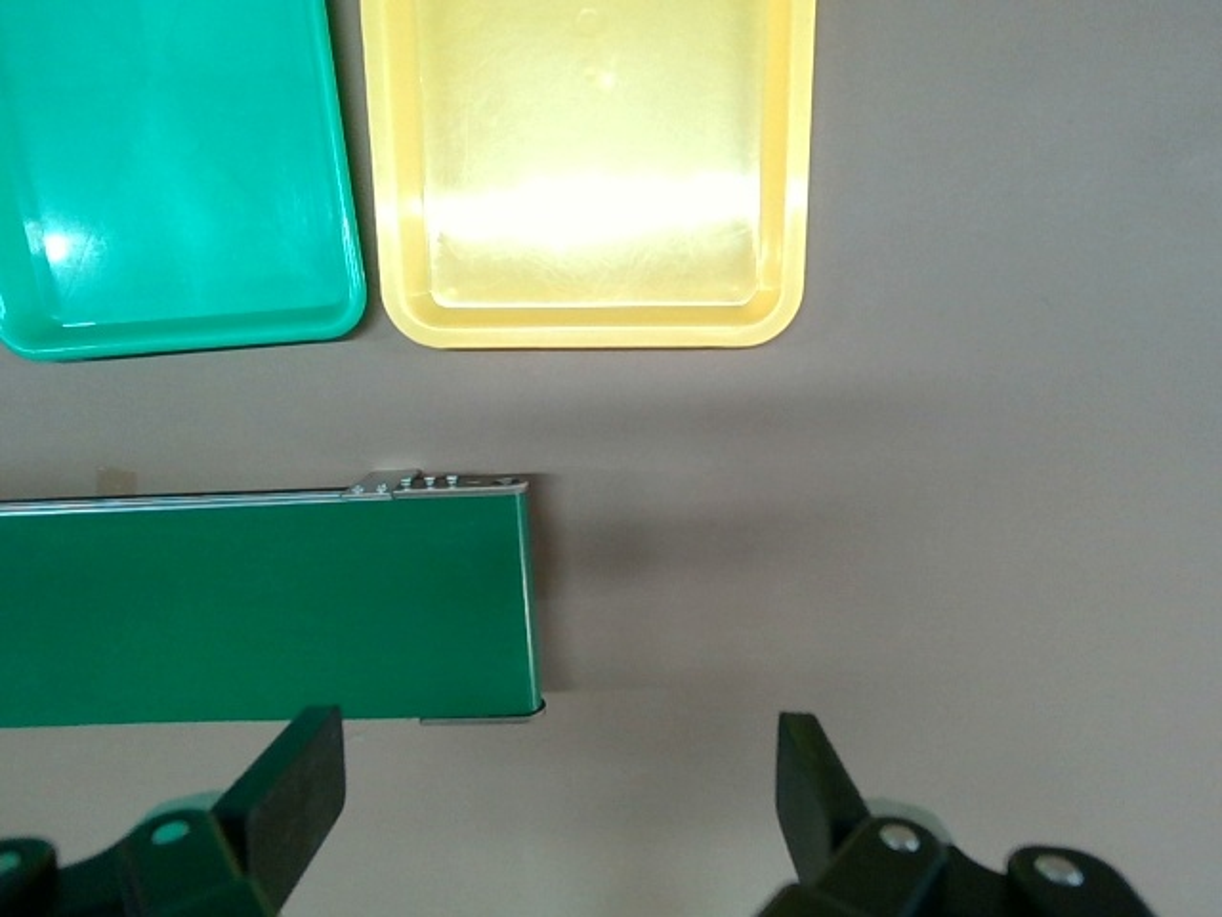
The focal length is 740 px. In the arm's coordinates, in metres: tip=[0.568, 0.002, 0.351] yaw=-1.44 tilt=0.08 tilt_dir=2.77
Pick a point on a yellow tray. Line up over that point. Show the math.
Yellow tray: at (583, 170)
Where the gripper would land: (615, 451)
Offset right in the picture ≈ -0.019 m
Offset up in the picture ≈ 0.182 m
Picture right, in the arm's axes = (cos(yaw), sin(yaw)) = (cos(-1.44), sin(-1.44)) = (0.130, -0.991)
Picture up, in the arm's axes = (-sin(yaw), cos(yaw)) = (0.991, 0.130)
Move = offset right × picture right + offset up × picture up = -0.019 × (0.130, -0.991) + 0.182 × (0.991, 0.130) = (0.178, 0.042) m
Target = tip + move = (0.568, 0.002) + (0.178, 0.042) = (0.746, 0.044) m
Length of the move = √(0.178² + 0.042²) = 0.183 m
Lined up already (within 0.02 m)? 0.183 ≥ 0.02, so no
